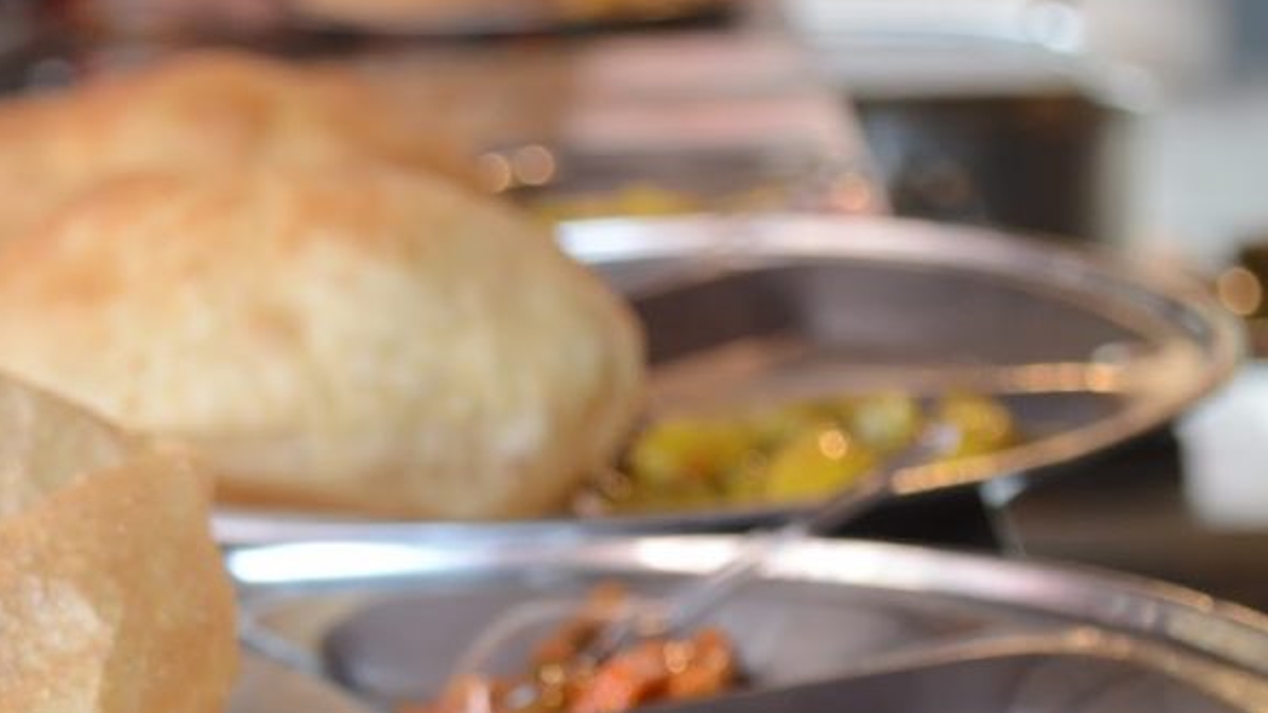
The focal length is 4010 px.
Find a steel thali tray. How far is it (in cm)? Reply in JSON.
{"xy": [871, 340], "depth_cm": 93.4}
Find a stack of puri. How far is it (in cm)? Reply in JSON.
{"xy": [271, 286], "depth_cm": 74.9}
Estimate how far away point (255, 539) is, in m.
0.687
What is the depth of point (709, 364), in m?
0.922
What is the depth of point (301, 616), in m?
0.672
